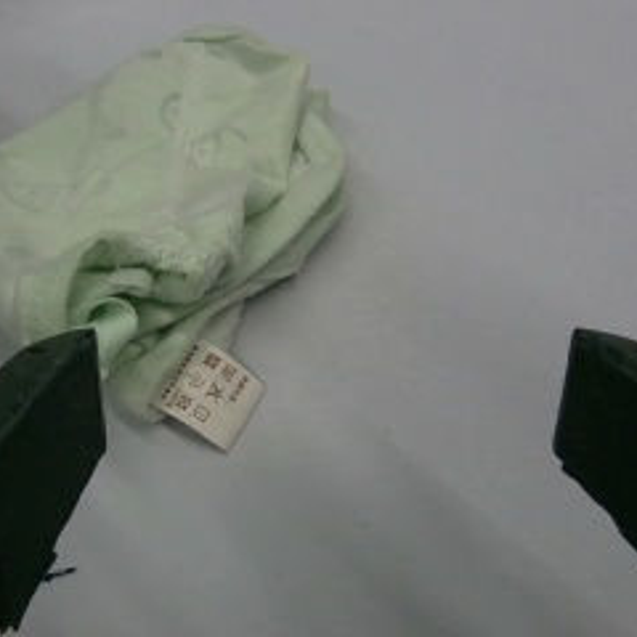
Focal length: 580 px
1. To grasp the white care label, what opening width is needed, in centimetres?
2.0
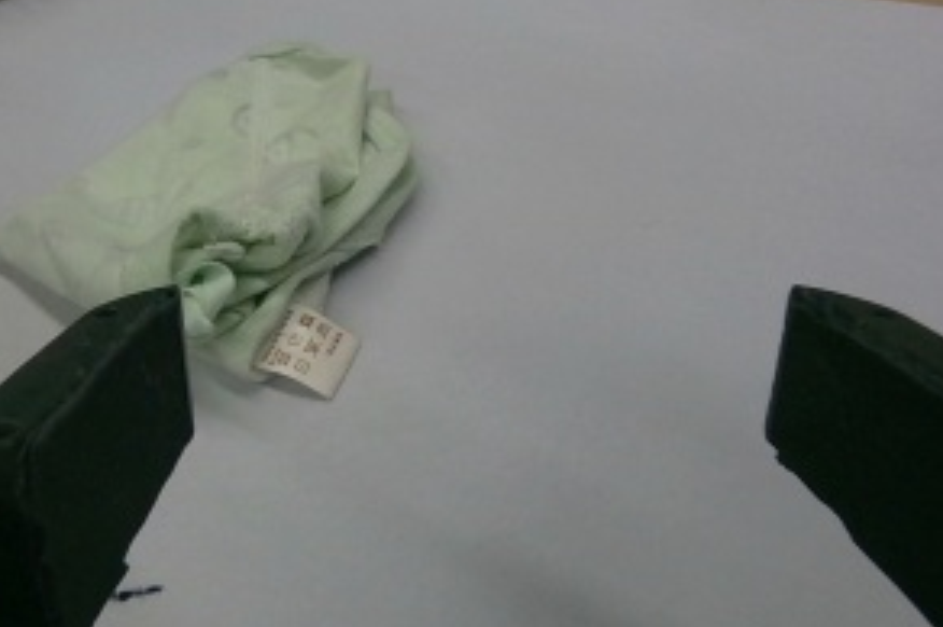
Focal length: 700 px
2. To grasp the small white care label, what opening width is needed, in centimetres?
2.2
